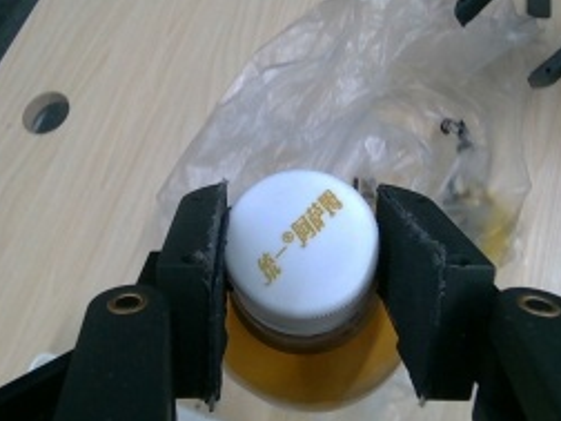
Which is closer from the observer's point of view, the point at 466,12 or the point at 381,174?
the point at 466,12

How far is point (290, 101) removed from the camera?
343 millimetres

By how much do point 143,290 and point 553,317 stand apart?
0.058 m

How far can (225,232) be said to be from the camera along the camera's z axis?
0.092 meters

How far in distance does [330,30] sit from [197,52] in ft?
0.550

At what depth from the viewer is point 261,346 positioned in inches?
3.87

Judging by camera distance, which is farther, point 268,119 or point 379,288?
point 268,119

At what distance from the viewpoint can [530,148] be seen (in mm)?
410

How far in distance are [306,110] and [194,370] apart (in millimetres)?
289

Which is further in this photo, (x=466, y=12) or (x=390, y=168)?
(x=390, y=168)

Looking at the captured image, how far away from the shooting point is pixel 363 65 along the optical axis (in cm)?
36.1

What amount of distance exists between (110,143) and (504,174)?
33.9 cm

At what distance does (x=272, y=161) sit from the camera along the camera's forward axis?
343 millimetres

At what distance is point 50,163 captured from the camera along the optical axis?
445 millimetres

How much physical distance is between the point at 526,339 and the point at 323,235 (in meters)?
0.038

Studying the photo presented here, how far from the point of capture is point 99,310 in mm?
67

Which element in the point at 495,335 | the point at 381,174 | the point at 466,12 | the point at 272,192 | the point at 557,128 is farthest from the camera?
the point at 557,128

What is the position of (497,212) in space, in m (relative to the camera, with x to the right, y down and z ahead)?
(0.151, 0.001, 0.343)

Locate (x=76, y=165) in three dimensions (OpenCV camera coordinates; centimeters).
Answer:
(-19.0, -4.2, 44.1)

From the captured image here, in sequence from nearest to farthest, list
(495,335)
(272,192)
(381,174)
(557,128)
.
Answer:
(495,335) < (272,192) < (381,174) < (557,128)

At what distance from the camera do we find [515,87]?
42.0cm

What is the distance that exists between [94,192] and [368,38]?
0.879 feet

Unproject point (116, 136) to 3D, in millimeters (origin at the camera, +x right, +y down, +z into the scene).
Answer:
(-155, -70, 448)
